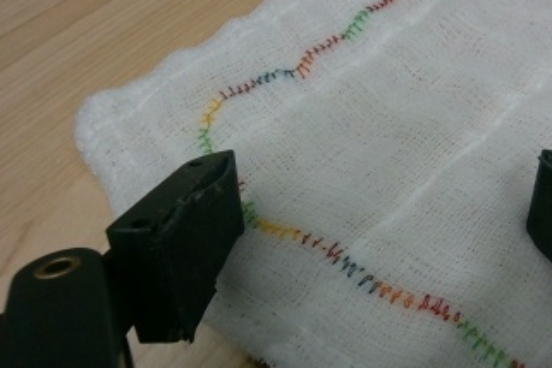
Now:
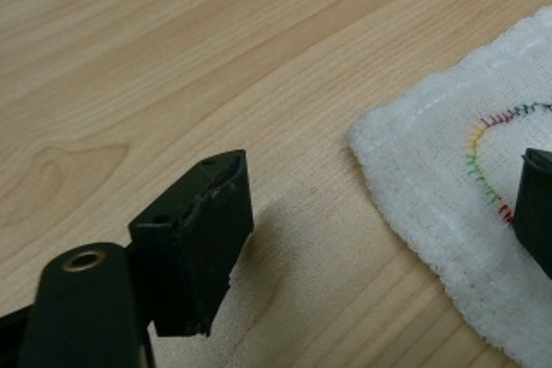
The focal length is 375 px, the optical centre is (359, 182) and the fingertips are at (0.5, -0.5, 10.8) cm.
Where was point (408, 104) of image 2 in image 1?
[146, 82]
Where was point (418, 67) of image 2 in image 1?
[160, 48]
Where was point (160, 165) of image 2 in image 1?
out of view
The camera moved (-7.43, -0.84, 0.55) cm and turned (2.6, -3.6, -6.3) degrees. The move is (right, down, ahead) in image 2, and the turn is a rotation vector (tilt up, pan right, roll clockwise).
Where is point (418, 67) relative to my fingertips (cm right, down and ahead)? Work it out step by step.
Match in image 1: (160, 48)
Lens distortion: small
Corrected for the turn = (160, 48) rotated by (-2.6, 3.6, 6.3) degrees = (206, 52)
Shift in x = 206 - 418 = -212 px
Pixels from centre = 206 - 359 = -153 px
Depth = (focal length * move right - pixels from centre * move ahead) / shift = (375 * (-7.43) - (-153) * 0.55) / (-212) = (-2786.25 - (-84.15)) / (-212) = -2702.1 / (-212) = 12.7 cm
Right of the camera = (x - centre x) * depth / focal length = (418 - 359) * 12.7 / 375 = 2.0 cm
Down from the camera = (y - centre y) * depth / focal length = (67 - 182) * 12.7 / 375 = -3.9 cm
Offset = (right, down, depth) - fingertips = (2.0, -3.9, 12.7) - (0.5, -0.5, 10.8) = (1.5, -3.4, 1.9) cm
Would closing now pinch that exact spot? no
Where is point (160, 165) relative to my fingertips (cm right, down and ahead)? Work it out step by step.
Match in image 1: out of view, so can't triangulate
Depth by eye: about 11.3 cm
Right of the camera = (x - centre x) * depth / focal length = (160 - 359) * 11.3 / 375 = -6.0 cm
Down from the camera = (y - centre y) * depth / focal length = (165 - 182) * 11.3 / 375 = -0.5 cm
Offset = (right, down, depth) - fingertips = (-6.0, -0.5, 11.3) - (0.5, -0.5, 10.8) = (-6.5, 0.0, 0.5) cm
Would closing now pinch that exact spot? no
